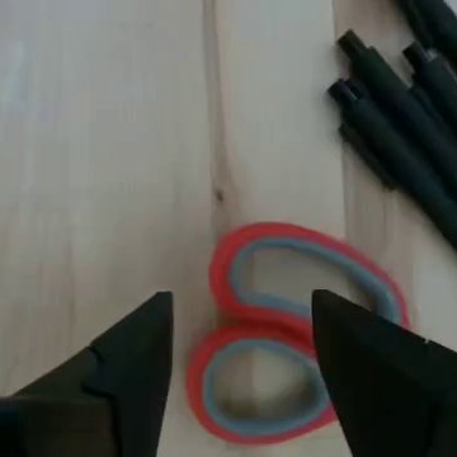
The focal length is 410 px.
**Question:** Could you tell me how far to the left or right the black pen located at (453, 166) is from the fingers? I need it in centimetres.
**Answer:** Roughly 8 centimetres right.

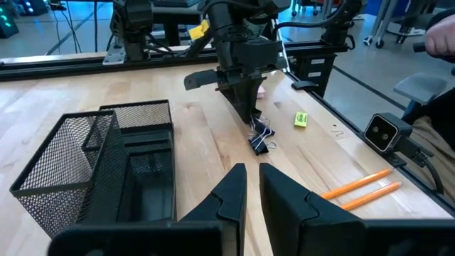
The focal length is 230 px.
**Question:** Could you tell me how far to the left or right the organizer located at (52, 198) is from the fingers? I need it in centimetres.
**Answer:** Roughly 14 centimetres left.

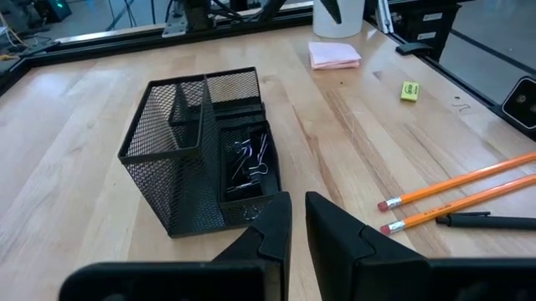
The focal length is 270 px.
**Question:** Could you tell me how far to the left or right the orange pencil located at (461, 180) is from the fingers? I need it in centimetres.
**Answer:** Roughly 17 centimetres right.

